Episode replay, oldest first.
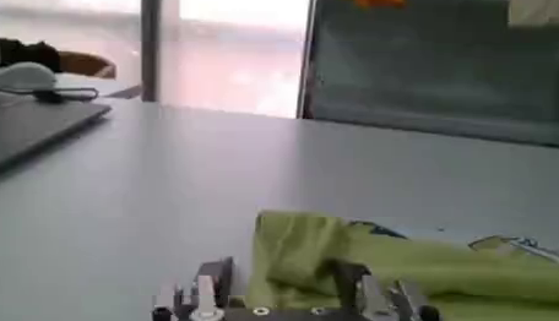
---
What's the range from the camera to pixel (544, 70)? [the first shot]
Approx. 148.1 cm.
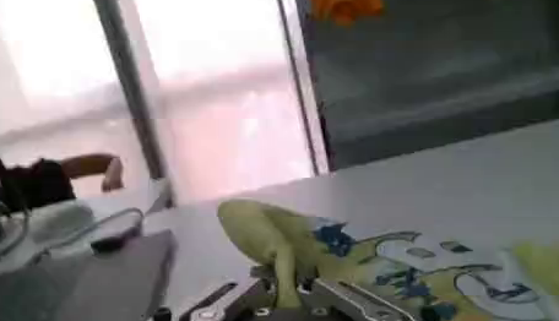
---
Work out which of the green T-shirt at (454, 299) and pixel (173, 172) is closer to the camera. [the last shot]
The green T-shirt at (454, 299).
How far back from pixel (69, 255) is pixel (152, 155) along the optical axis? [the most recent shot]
Approx. 122.2 cm.
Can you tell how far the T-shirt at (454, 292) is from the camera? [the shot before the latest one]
Approx. 22.6 cm.
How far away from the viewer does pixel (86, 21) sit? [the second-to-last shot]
Approx. 177.3 cm.
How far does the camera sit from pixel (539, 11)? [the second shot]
Approx. 146.6 cm.
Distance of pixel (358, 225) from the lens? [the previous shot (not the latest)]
Approx. 29.1 cm.
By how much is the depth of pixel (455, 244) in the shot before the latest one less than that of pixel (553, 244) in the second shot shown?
5.0 cm.
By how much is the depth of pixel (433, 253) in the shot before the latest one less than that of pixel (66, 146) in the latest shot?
153.7 cm.
